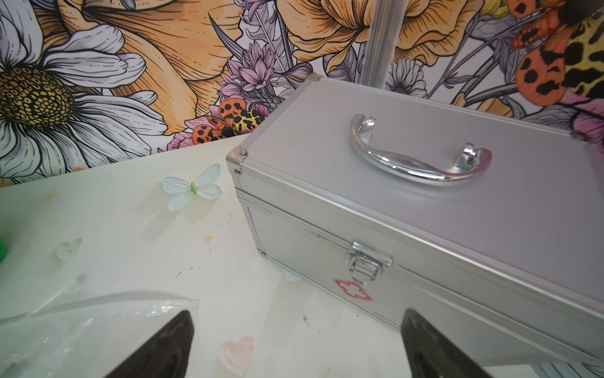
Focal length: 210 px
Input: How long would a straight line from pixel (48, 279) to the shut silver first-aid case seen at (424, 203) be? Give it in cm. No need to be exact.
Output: approx. 46 centimeters
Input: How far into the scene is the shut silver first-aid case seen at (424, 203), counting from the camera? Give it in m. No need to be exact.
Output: approx. 0.13 meters
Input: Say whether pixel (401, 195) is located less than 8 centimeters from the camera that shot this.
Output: no
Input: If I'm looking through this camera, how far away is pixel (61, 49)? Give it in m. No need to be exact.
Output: approx. 0.29 meters
